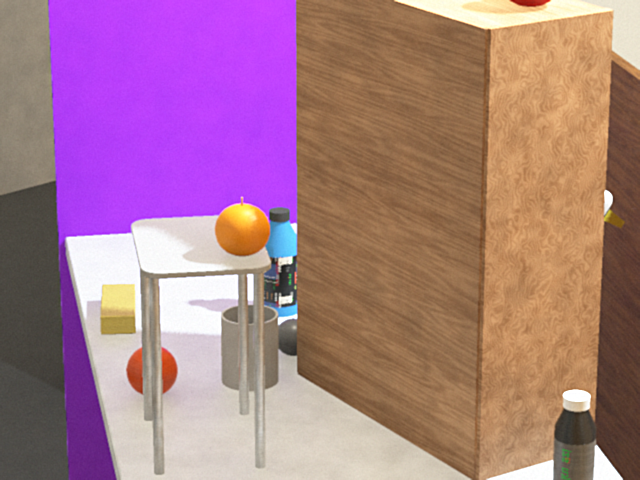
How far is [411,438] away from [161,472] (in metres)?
0.31

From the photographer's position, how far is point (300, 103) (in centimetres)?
262.6

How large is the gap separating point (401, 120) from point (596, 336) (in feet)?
1.15

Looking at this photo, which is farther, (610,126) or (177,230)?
(610,126)

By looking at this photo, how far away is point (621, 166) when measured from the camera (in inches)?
126.46

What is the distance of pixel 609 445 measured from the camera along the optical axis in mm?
3356

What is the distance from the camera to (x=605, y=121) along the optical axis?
2.39 metres

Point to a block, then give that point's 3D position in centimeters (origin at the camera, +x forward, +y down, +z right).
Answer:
(118, 309), at (290.5, 9.7, -28.3)

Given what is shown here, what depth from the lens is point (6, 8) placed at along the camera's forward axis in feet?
20.56

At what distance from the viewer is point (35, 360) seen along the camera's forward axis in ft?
16.82

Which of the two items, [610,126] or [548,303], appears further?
[610,126]

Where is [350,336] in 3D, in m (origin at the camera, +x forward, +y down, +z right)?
(2.622, 0.122, 0.039)

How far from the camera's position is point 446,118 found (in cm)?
236.0

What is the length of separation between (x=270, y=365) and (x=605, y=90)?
1.991 feet

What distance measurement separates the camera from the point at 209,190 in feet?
10.86

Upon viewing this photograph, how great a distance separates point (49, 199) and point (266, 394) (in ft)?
12.38

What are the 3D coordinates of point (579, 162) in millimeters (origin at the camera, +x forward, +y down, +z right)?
(2389, -89, 299)

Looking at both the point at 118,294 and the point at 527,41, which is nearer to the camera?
the point at 527,41
